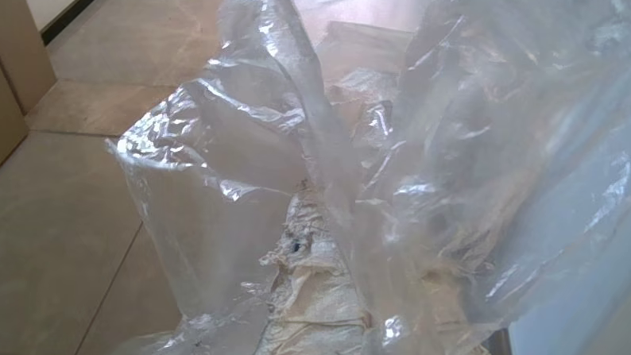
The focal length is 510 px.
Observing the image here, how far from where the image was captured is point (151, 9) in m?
1.859

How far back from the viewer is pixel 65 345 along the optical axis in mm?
829

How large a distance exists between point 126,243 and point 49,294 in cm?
16.6

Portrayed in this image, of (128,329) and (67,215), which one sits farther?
(67,215)

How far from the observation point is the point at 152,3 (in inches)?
74.65

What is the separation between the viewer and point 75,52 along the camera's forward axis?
1.614 meters

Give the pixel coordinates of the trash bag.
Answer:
(415, 139)

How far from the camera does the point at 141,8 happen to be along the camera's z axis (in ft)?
6.138

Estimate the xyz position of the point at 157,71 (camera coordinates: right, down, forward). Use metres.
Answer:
(-0.464, -0.306, 1.519)

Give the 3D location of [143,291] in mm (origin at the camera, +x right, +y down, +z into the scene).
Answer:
(-314, 207, 915)

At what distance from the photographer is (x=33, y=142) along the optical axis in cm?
125.4

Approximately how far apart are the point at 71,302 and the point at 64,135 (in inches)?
21.21

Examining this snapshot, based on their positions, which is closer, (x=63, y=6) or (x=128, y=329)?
(x=128, y=329)

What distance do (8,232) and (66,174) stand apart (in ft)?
0.626

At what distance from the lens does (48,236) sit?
1.018 metres

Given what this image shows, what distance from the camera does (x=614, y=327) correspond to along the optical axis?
1.710 feet

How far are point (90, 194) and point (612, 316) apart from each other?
39.28 inches
